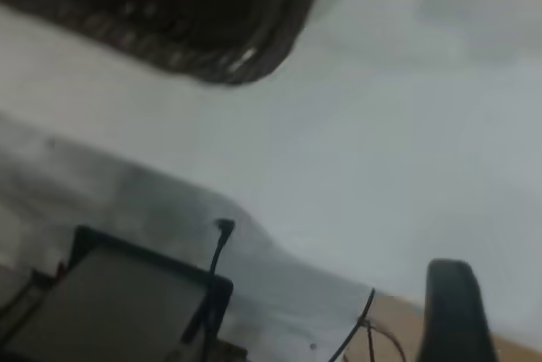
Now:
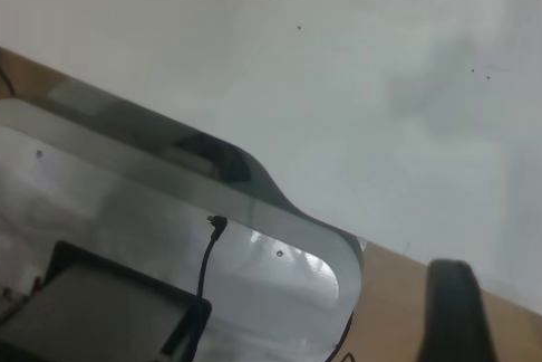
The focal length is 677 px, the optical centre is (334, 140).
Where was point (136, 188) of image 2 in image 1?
[148, 173]
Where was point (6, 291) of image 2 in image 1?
[33, 273]
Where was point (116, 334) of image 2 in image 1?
[137, 325]
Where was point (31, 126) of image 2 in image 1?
hidden
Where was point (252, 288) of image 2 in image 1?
[271, 268]
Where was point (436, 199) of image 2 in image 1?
[435, 244]
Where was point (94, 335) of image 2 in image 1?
[115, 329]
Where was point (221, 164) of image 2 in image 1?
hidden
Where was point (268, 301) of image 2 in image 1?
[288, 279]
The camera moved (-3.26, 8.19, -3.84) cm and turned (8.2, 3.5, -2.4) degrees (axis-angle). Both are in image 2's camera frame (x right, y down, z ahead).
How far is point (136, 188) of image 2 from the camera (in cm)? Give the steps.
In image 1: (148, 173)
Lens distortion: small
With the camera's turn undone = (148, 173) rotated by (-8.2, -3.5, 2.4) degrees = (96, 264)
Disparity in y = 264 − 188 = 76 px
Pixels from centre = 264 − 140 = 124 px
Depth = (focal length × move down − pixels from centre × move ahead) ÷ disparity = (677 × 8.19 − 124 × (-3.84)) ÷ 76 = (5544.63 − (-476.16)) ÷ 76 = 6020.79 ÷ 76 = 79.2 cm
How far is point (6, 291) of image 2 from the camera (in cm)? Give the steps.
In image 1: (33, 273)
Lens distortion: small
With the camera's turn undone = (33, 273) rotated by (-8.2, -3.5, 2.4) degrees = (-39, 368)
Disparity in y = 368 − 291 = 77 px
Pixels from centre = 368 − 140 = 228 px
Depth = (focal length × move down − pixels from centre × move ahead) ÷ disparity = (677 × 8.19 − 228 × (-3.84)) ÷ 77 = (5544.63 − (-875.52)) ÷ 77 = 6420.15 ÷ 77 = 83.4 cm
